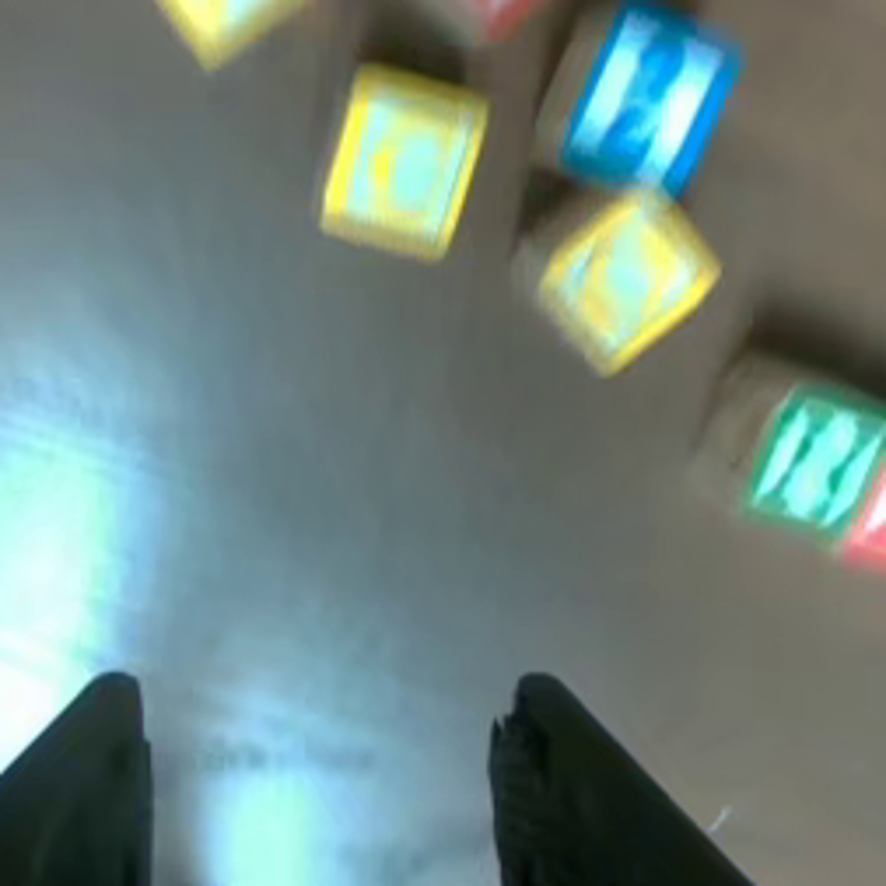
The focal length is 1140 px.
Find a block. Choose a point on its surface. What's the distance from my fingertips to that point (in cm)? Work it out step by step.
Where the fingertips would meet: at (300, 740), depth: about 9.5 cm
Block: at (411, 141), depth: about 24.4 cm
Forward = object depth - fingertip depth = 24.4 - 9.5 = 14.9 cm
Right of the fingertips: about 2.2 cm
Down from the fingertips: about -7.6 cm
Distance = sqrt(forward^2 + right^2 + down^2) = sqrt(14.9^2 + 2.2^2 + (-7.6)^2) = 16.9 cm
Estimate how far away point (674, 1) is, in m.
0.27
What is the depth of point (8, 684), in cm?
30.1
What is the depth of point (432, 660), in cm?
30.7
